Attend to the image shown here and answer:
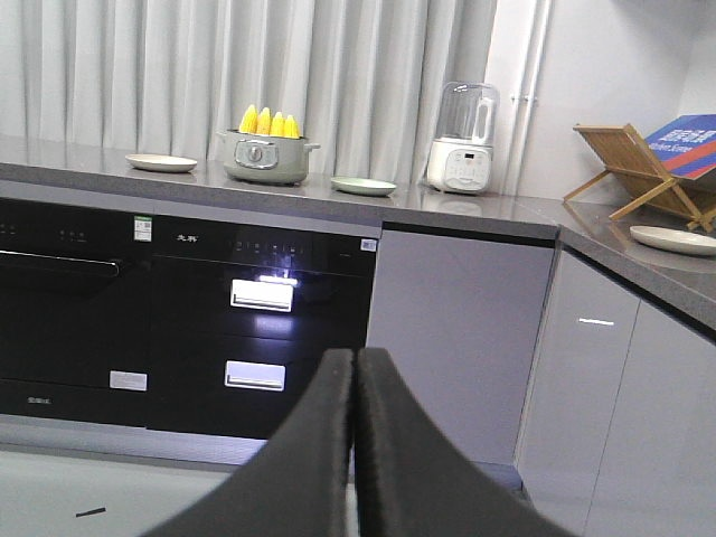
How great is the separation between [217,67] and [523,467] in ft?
5.323

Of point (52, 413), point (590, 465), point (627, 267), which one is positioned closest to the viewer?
point (627, 267)

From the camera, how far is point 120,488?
4.962 ft

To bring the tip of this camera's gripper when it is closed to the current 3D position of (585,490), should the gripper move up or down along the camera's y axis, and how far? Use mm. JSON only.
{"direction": "down", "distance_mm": 488}

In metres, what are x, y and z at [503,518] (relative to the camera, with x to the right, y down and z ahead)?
(0.016, 0.030, 0.063)

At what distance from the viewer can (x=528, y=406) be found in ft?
5.192

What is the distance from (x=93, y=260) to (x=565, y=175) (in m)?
1.584

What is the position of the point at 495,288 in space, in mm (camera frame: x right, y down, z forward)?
(364, 98, 1494)

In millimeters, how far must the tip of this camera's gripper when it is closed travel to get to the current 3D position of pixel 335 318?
1413

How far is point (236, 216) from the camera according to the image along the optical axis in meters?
1.445

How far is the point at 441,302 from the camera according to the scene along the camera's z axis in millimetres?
1506

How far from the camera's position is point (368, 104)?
6.425 ft

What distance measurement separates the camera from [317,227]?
1.456 meters

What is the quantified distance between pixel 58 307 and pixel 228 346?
456 millimetres

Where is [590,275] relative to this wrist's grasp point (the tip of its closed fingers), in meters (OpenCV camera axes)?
(0.519, 0.024, 1.142)

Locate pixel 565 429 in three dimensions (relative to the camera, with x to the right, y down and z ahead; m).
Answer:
(0.491, 0.422, 1.339)

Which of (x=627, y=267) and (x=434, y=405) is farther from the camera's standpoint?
(x=434, y=405)

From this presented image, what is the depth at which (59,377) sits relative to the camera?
155.4 cm

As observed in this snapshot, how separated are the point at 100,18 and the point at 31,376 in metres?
1.211

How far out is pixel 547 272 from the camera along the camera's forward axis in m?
1.483

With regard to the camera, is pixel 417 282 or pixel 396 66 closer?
pixel 417 282

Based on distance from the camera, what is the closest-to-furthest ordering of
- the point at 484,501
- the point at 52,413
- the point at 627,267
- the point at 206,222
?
the point at 484,501, the point at 627,267, the point at 206,222, the point at 52,413

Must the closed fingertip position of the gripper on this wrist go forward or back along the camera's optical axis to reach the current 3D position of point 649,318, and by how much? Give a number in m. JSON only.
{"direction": "forward", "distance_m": 0.890}

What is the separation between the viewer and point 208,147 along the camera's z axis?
203.8cm

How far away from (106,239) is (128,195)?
0.443ft

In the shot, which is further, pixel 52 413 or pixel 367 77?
pixel 367 77

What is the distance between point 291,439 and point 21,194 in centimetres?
159.2
